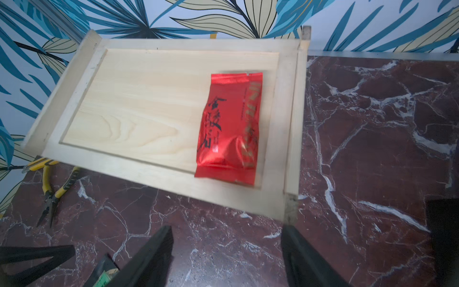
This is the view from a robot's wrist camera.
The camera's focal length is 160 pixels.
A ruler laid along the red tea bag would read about 0.101 meters.
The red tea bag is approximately 0.054 meters in width.
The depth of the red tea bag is 0.141 meters.
